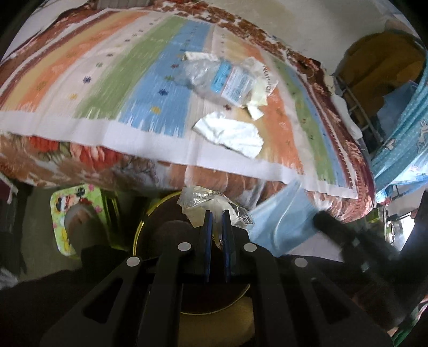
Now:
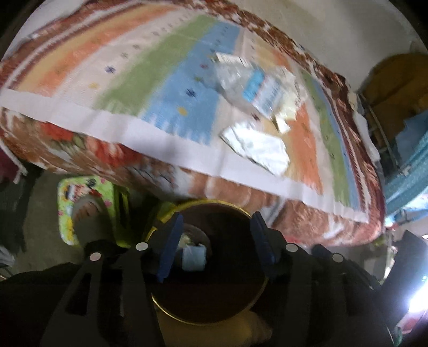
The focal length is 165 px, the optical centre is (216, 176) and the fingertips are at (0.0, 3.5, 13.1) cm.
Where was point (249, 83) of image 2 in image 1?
[217, 76]
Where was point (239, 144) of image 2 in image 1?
[212, 132]
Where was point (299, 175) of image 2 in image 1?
[276, 157]
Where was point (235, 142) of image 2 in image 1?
[207, 131]
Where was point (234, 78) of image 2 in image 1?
[202, 73]
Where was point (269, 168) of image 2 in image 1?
[243, 152]
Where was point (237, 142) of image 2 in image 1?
[210, 131]
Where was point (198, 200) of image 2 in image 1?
[179, 191]
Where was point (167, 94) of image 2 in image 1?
[141, 96]
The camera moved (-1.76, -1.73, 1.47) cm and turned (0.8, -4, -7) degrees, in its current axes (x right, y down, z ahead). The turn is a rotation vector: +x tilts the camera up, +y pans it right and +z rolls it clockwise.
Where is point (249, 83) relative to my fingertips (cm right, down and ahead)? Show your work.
Match in image 1: (217, 76)
Lens distortion: too large to triangulate
Depth ≈ 26.5 cm
Right of the camera ≈ 6.1 cm
Down from the camera ≈ -17.3 cm
From the fingertips = (right, down, depth) − fingertips = (6.1, -17.3, 26.5) − (0.0, 3.5, 13.1) = (6.1, -20.8, 13.4) cm
Between the fingers? no
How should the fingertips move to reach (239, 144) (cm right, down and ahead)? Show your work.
Match in image 1: (212, 132)
Lens distortion: too large to triangulate
Depth ≈ 26.6 cm
Right of the camera ≈ 3.8 cm
Down from the camera ≈ -5.4 cm
From the fingertips = (right, down, depth) − fingertips = (3.8, -5.4, 26.6) − (0.0, 3.5, 13.1) = (3.8, -8.9, 13.5) cm
Between the fingers? no
